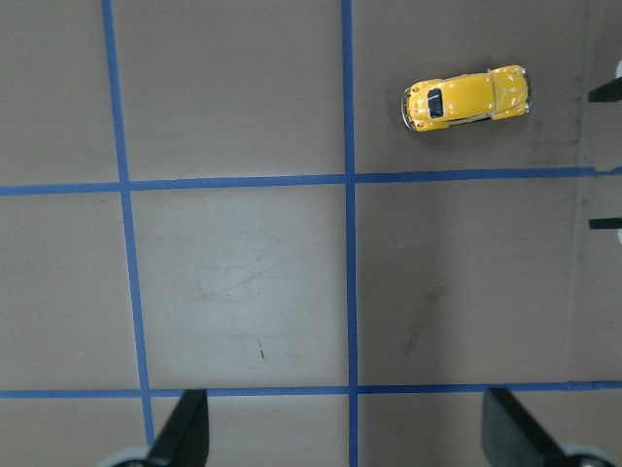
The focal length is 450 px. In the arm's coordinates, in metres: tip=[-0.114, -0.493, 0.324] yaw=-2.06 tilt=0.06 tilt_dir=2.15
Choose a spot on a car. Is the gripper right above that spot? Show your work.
Car: pixel (496, 94)
Where the gripper would land: (334, 239)
Offset right in the image ~ 0.148 m
Offset up in the image ~ 0.141 m
Image right, in the arm's axes = (cos(yaw), sin(yaw)) = (cos(-2.06), sin(-2.06)) = (-0.470, -0.883)
Image up, in the arm's axes = (-sin(yaw), cos(yaw)) = (0.883, -0.470)
Move = offset right * image right + offset up * image up = 0.148 * (-0.470, -0.883) + 0.141 * (0.883, -0.470) = (0.055, -0.197) m
New position = tip + move = (-0.114, -0.493) + (0.055, -0.197) = (-0.059, -0.690) m
Length of the move = sqrt(0.055**2 + (-0.197)**2) = 0.205 m
Lined up (within 0.02 m)? 0.205 >= 0.02, so no
